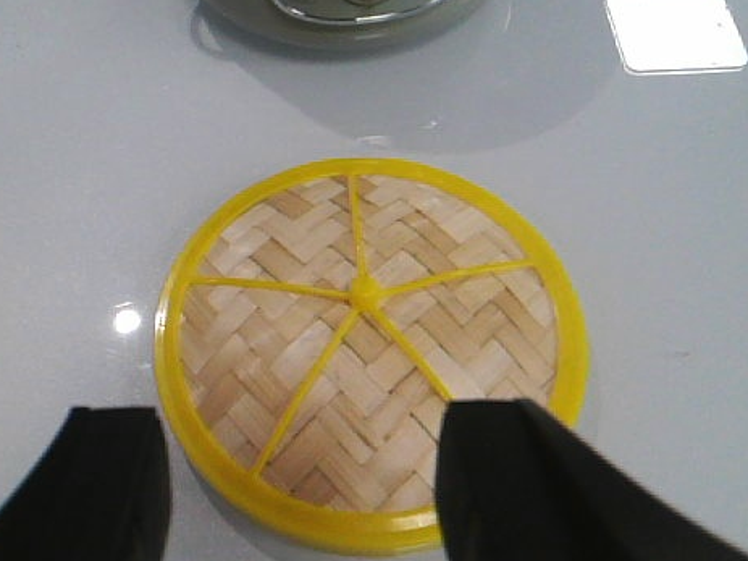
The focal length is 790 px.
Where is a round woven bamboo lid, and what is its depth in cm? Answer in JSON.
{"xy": [357, 296], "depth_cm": 39.2}
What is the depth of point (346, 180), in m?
0.459
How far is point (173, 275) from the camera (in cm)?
43.7
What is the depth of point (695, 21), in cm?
54.5
